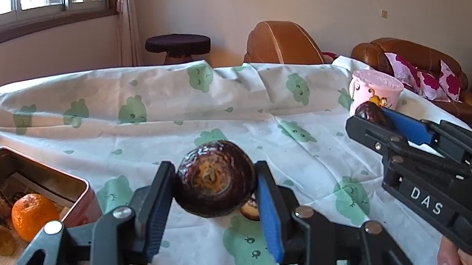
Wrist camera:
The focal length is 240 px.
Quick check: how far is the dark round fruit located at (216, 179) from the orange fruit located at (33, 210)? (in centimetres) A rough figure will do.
16
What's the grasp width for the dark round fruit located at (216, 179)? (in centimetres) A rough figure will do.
4
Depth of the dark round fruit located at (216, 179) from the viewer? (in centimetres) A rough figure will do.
10
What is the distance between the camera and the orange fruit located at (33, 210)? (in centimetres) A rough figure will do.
14
